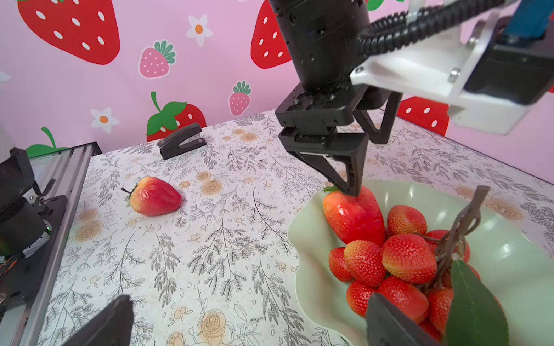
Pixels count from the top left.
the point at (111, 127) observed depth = 56.1 centimetres
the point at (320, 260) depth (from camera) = 27.6 centimetres
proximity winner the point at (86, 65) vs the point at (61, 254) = the point at (61, 254)
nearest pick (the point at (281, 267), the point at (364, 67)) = the point at (364, 67)
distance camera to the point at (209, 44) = 58.1 centimetres
